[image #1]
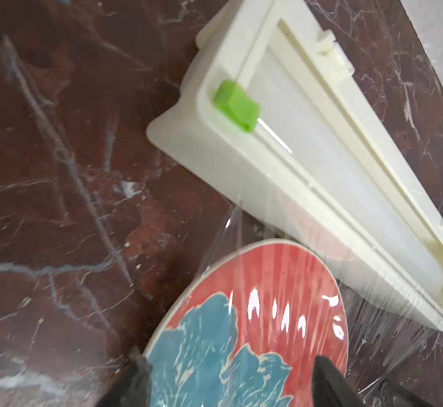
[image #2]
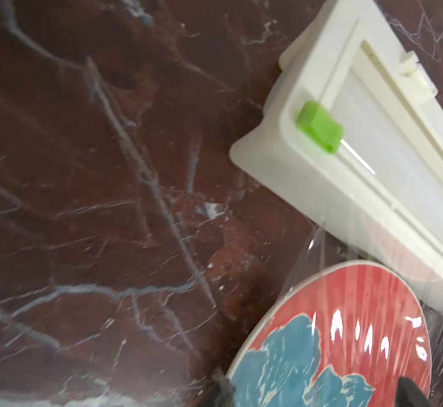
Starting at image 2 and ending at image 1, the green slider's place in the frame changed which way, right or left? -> Left.
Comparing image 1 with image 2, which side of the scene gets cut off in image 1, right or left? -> Left.
